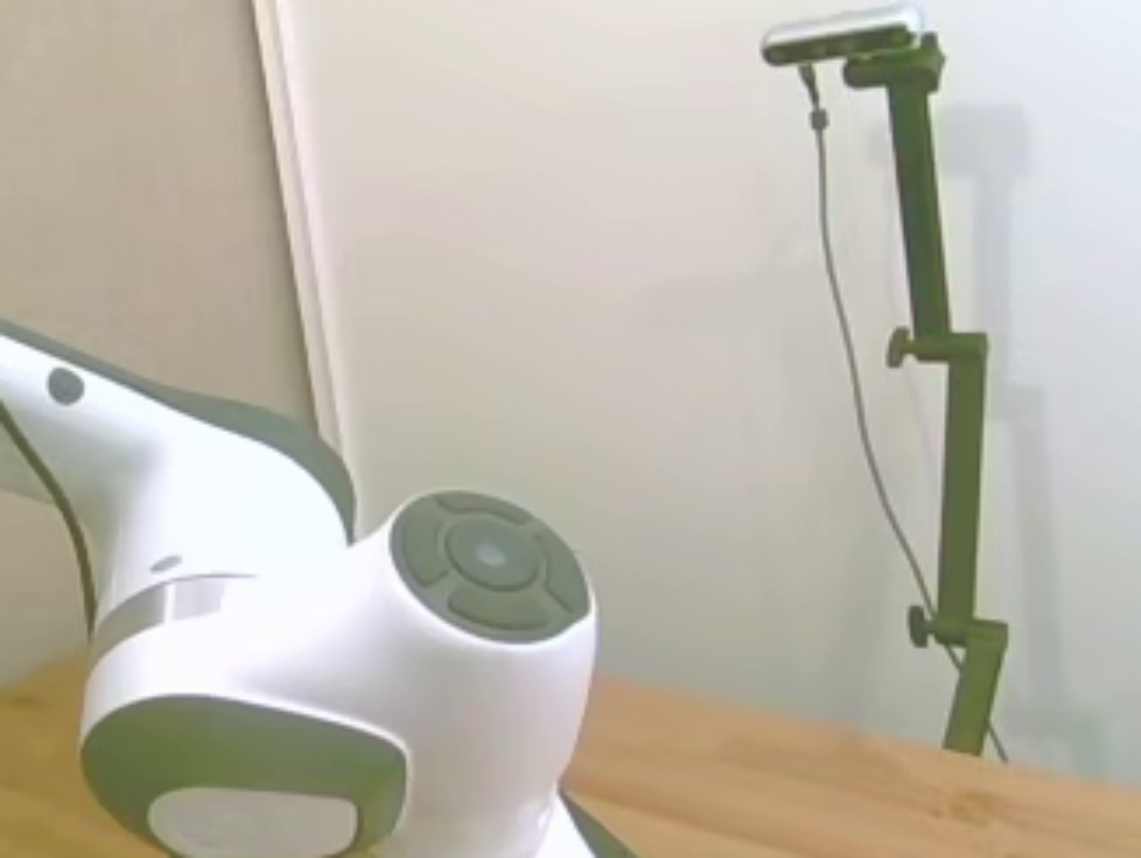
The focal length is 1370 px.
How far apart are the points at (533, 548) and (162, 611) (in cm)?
12.7
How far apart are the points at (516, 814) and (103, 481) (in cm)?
19.8
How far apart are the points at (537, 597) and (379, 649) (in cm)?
5.3
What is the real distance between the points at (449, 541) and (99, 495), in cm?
15.5
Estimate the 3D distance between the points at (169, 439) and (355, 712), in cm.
13.5
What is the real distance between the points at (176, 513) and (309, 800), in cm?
11.7
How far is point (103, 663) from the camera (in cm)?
46.7
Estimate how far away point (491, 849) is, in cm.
50.0
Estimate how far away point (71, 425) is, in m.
0.500
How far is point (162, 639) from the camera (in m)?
0.454
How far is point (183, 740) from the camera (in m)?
0.436
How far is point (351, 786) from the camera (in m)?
0.444
